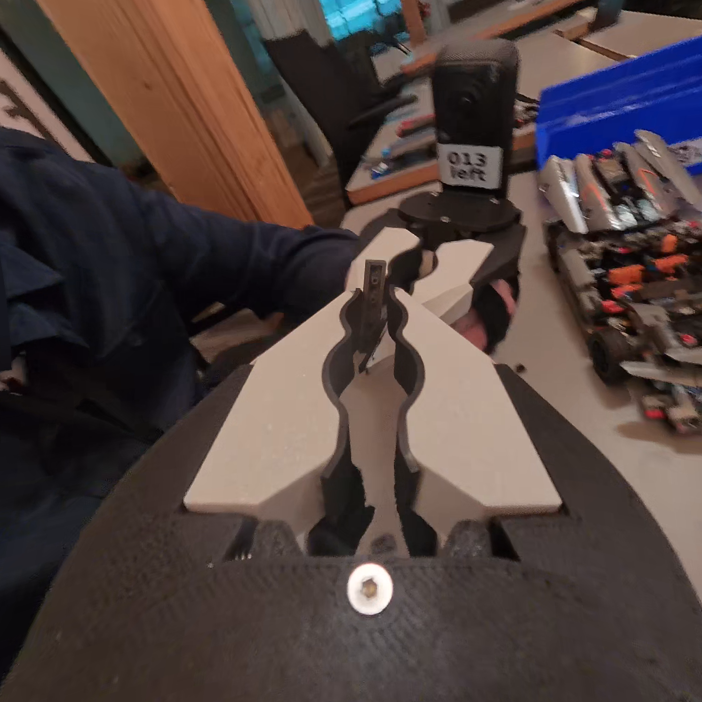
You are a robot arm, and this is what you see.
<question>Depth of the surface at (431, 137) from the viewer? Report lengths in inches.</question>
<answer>27.6 in.</answer>
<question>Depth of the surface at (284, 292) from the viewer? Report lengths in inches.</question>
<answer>19.2 in.</answer>
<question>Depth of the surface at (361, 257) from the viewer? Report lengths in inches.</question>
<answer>7.7 in.</answer>
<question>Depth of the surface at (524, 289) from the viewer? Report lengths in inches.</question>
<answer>15.7 in.</answer>
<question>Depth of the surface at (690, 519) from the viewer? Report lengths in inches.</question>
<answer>8.3 in.</answer>
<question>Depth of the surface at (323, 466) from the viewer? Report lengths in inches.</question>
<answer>2.8 in.</answer>
